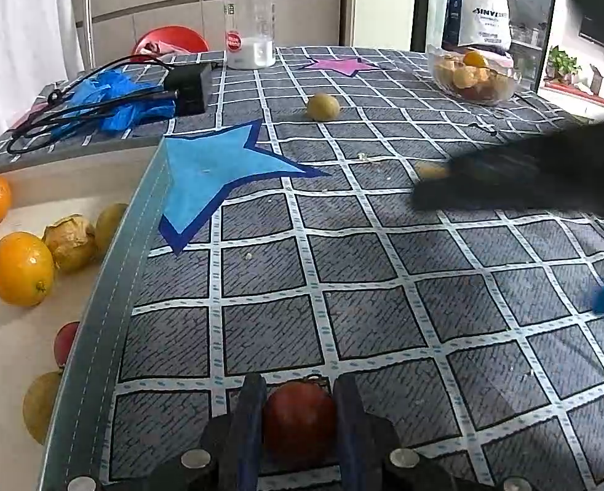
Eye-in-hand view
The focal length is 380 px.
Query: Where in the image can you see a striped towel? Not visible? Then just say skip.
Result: skip
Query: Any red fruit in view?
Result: Yes
